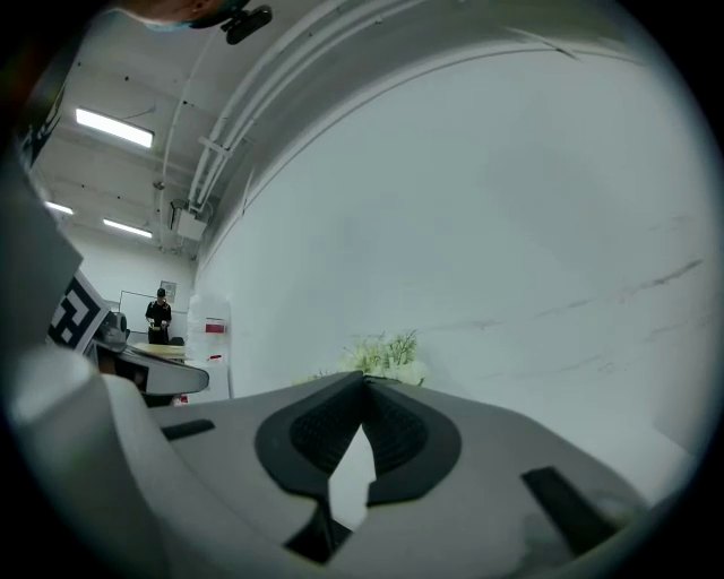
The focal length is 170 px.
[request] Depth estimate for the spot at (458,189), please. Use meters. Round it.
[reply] 0.39 m
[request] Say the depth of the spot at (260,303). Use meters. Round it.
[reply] 0.88 m
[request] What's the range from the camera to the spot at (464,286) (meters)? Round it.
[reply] 0.35 m
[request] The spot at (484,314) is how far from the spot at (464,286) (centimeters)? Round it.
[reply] 8 cm
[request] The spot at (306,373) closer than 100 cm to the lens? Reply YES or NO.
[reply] YES
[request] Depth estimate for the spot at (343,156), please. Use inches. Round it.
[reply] 28 in
